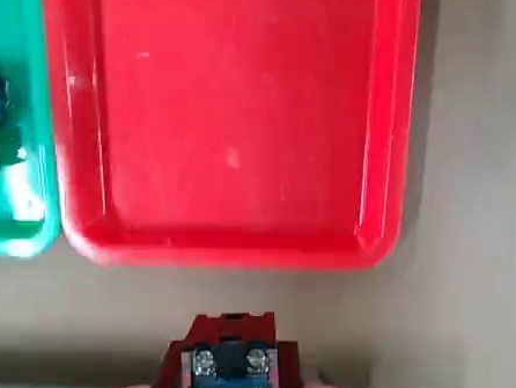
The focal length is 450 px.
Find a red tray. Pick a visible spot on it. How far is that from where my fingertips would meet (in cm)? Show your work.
Where the fingertips would meet: pixel (237, 359), depth ≈ 15.6 cm
Red tray: pixel (233, 58), depth ≈ 34.5 cm
Forward = object depth - fingertip depth = 34.5 - 15.6 = 18.9 cm
Right of the fingertips ≈ -1.4 cm
Down from the fingertips ≈ -16.5 cm
Distance = sqrt(forward^2 + right^2 + down^2) = sqrt(18.9^2 + (-1.4)^2 + (-16.5)^2) = 25.1 cm
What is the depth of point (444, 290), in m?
0.38
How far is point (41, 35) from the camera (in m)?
0.32
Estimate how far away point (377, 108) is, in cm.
33.8
